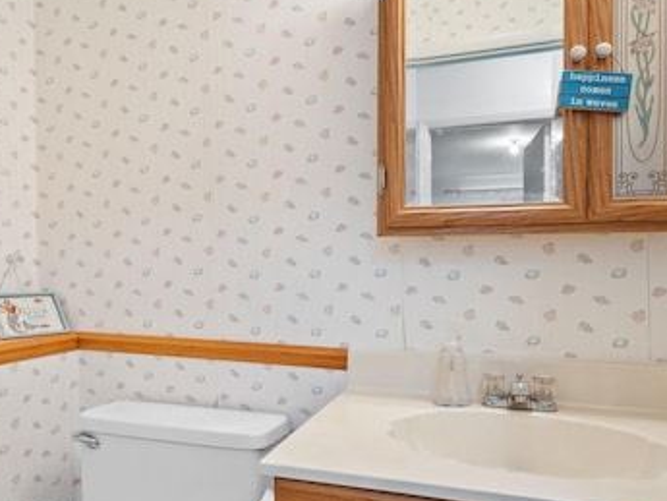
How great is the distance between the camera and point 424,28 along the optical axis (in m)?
1.24

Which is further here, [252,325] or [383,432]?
[252,325]

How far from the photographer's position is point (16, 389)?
1.42 meters

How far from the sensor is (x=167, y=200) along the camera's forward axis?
1.54m

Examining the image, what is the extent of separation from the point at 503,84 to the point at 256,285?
0.79 meters

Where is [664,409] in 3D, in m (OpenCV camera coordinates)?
(0.70, 0.34, 1.12)

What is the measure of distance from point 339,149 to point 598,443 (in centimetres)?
90

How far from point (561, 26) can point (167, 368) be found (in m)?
1.32

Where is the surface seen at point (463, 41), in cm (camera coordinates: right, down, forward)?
(29, -46, 123)

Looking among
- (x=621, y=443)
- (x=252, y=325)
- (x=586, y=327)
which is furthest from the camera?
(x=252, y=325)

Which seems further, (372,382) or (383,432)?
(372,382)

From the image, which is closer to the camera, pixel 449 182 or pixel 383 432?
pixel 383 432

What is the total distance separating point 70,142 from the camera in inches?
65.5

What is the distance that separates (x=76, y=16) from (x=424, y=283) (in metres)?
1.38

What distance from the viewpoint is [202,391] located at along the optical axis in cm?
147

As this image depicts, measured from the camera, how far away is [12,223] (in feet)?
5.27

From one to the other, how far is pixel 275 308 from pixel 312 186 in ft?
1.13

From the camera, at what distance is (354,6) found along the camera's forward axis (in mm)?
1387

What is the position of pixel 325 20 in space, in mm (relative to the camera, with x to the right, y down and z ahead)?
(-25, -594, 1407)

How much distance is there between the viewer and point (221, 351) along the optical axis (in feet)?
4.78

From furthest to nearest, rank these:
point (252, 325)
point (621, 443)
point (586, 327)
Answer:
point (252, 325) → point (586, 327) → point (621, 443)

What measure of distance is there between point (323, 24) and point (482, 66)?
445 mm

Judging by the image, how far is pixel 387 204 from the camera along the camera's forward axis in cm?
122
